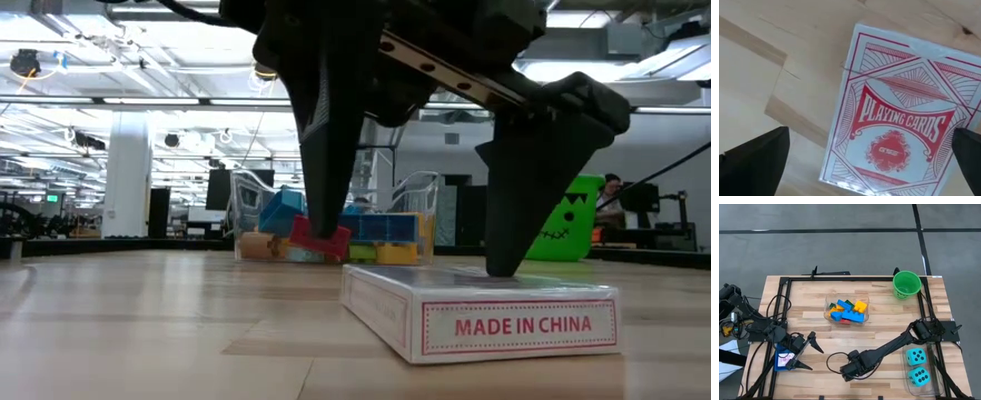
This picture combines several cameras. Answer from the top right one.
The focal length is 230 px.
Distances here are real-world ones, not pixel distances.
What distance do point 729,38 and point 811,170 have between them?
0.321ft

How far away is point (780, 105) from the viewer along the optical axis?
14.1 centimetres

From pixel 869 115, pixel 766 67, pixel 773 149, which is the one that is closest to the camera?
pixel 773 149

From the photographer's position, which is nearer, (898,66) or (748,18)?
(898,66)

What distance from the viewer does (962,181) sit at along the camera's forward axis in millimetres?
138

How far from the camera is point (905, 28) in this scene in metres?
0.112

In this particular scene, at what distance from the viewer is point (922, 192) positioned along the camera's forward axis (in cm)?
12.0

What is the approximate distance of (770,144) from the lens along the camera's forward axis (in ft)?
0.282

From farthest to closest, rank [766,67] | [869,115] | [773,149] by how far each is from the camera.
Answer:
1. [766,67]
2. [869,115]
3. [773,149]

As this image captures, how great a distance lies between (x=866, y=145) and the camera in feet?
0.383

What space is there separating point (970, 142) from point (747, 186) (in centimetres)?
8.6

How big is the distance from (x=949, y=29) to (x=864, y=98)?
0.173ft

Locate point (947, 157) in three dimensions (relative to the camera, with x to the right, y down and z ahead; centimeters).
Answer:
(4.7, 2.9, 11.0)

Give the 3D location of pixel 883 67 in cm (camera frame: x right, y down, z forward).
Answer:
(1.5, -1.3, 10.2)

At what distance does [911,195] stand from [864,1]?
0.104 m

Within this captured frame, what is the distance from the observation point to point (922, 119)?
0.106 metres

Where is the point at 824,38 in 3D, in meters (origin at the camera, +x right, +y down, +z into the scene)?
(-0.013, -0.031, 0.121)

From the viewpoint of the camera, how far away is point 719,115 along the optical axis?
0.501 ft

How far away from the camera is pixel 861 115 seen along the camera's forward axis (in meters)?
0.112

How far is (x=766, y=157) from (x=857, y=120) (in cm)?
4.6

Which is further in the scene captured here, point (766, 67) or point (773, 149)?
point (766, 67)

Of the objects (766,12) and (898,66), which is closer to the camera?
(898,66)
